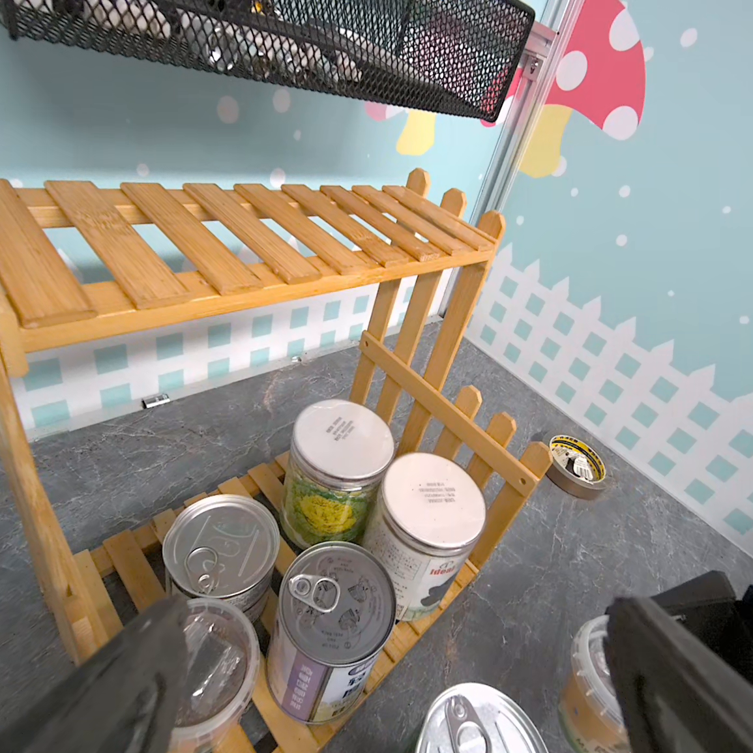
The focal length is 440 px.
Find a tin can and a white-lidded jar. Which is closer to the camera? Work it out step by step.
Tin can: at (336, 604), depth ≈ 27.1 cm
White-lidded jar: at (340, 438), depth ≈ 35.7 cm
Depths: 27.1 < 35.7
Answer: tin can
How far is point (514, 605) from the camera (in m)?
0.42
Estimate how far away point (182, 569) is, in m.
0.28
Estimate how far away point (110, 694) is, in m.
0.07
